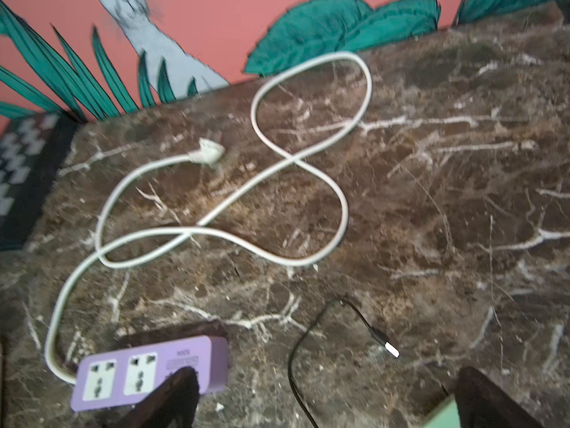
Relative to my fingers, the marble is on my right.
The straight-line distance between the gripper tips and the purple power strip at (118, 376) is twenty-nine centimetres.
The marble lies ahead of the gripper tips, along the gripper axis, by sixteen centimetres.
